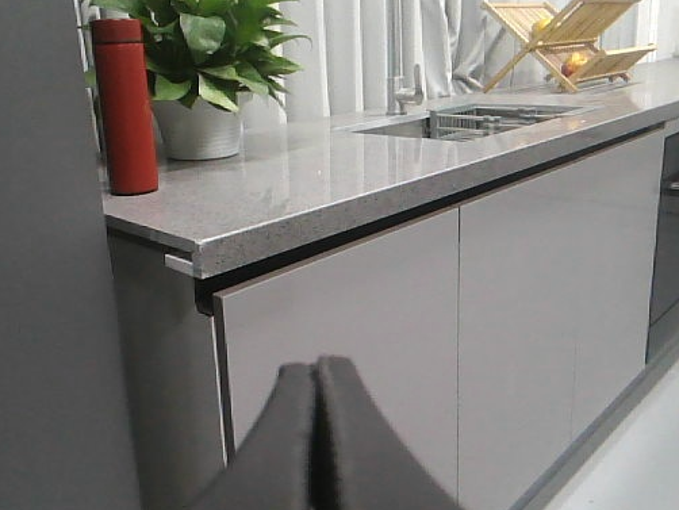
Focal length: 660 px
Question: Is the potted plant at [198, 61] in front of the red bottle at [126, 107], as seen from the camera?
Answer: no

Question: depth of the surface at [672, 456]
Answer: 1.73m

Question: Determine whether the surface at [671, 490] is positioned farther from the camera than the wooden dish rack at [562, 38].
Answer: no

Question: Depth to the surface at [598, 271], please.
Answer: 1.45m

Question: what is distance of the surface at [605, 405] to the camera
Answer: 1.64m

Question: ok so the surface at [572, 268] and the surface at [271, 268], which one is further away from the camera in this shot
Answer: the surface at [572, 268]

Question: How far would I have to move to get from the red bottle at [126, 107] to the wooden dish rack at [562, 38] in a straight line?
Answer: 1.65m

